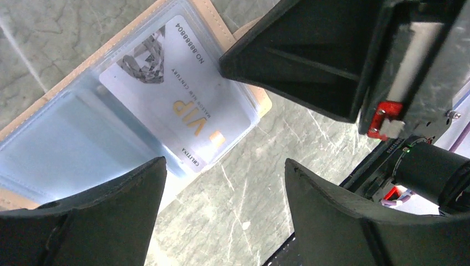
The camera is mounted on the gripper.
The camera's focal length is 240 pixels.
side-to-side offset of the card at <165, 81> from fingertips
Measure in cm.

left by 3.4

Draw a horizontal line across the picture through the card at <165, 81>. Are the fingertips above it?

no

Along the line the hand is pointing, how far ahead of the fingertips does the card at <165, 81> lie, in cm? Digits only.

2.9

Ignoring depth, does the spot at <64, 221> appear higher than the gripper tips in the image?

no

